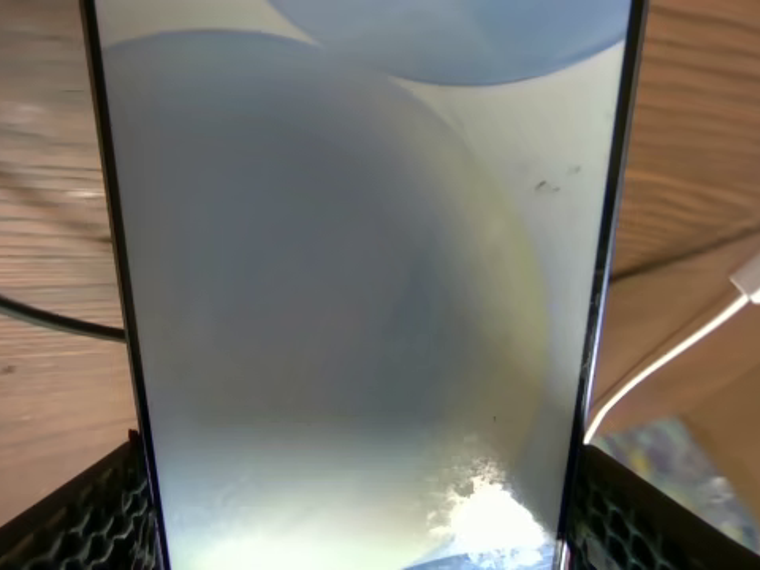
[request] Up or down in my own frame, to aim at the phone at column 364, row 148?
[reply] In image space, the end effector points at the phone after moving up.
[request] Side offset from my fingertips to the phone?
[reply] Taken left-right from the claw, the phone is located 0.1 cm right.
[request] Work out how far the phone is from the camera's viewpoint.
[reply] Measured from the camera, the phone is 7.3 cm away.
